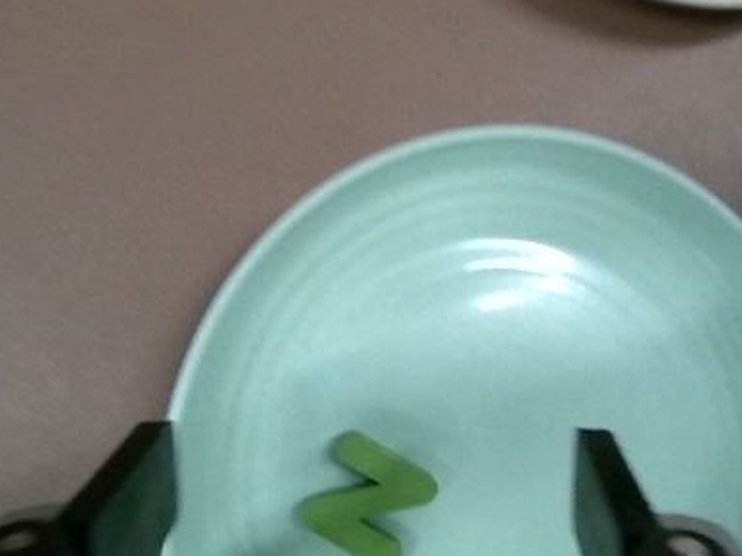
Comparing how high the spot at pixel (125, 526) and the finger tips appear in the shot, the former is lower.
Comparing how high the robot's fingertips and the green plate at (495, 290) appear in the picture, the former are lower.
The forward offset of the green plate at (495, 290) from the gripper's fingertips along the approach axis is 7.0 cm.
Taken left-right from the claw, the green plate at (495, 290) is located 3.3 cm right.
